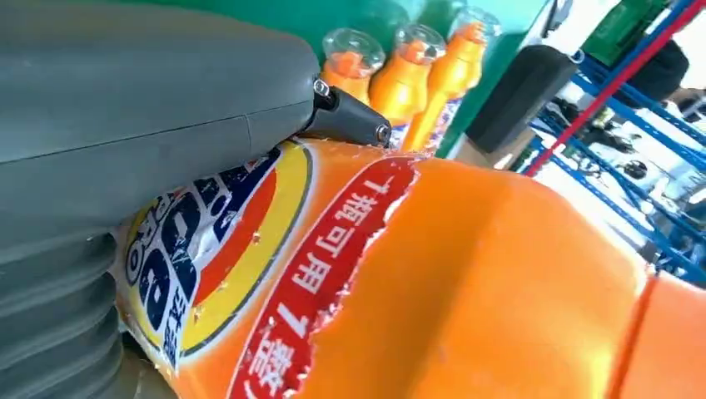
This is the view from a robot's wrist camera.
Query: Report the depth value at the spot at pixel (x=319, y=18). Measure in m. Answer in JSON.
Result: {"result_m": 0.385}
